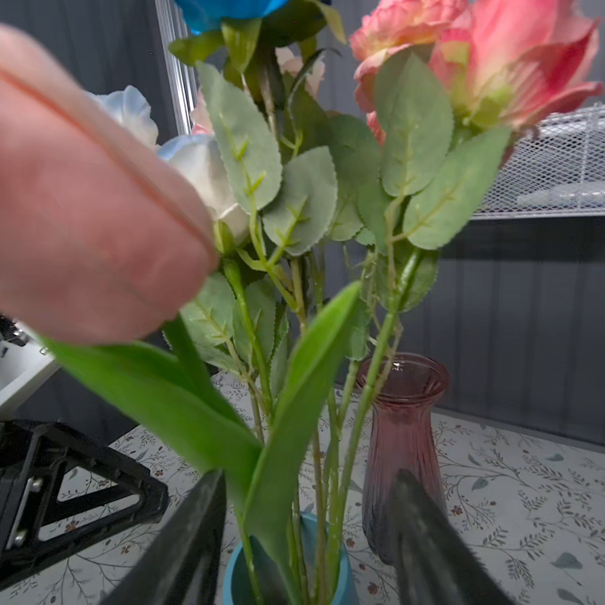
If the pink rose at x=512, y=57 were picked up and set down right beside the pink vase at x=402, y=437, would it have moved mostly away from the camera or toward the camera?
Away from the camera.

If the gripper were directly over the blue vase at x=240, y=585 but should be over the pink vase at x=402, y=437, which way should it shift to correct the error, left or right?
Right.

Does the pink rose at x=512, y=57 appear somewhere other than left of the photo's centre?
Yes.

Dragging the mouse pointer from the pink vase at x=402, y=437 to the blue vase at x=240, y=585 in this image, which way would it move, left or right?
Left.

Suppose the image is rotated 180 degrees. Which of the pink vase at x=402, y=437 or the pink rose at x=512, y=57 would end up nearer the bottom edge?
The pink rose.

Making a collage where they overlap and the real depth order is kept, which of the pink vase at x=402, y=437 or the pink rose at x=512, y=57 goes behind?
The pink vase.

